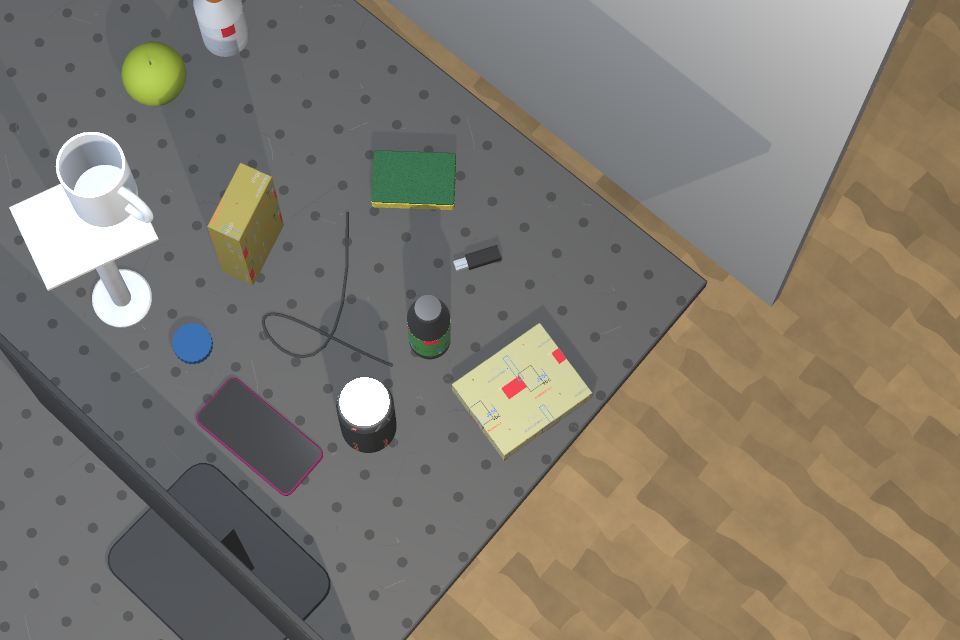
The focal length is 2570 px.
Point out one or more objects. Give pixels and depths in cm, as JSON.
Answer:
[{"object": "phone", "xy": [259, 436], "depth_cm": 298.0}, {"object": "bottle", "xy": [429, 327], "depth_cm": 289.6}]

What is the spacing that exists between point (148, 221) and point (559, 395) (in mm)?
562

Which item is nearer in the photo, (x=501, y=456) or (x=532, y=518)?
(x=501, y=456)

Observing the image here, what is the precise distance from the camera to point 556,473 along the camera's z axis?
3.887 metres

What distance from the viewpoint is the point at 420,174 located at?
304.0 centimetres

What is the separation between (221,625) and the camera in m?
2.924

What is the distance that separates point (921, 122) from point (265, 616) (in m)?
1.637

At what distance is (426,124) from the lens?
3084 millimetres

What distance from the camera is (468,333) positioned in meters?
3.020

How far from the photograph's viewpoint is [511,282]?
119.52 inches

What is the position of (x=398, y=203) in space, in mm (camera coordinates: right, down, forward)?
(-96, -138, 3039)

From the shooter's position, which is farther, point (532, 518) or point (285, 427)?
point (532, 518)

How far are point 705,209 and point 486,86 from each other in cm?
45.7

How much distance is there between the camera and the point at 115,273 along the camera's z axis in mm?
2898

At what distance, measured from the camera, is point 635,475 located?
12.753 ft

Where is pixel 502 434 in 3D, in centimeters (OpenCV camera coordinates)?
(2.6, 13.2, 295.7)

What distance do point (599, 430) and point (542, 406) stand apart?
3.109 feet
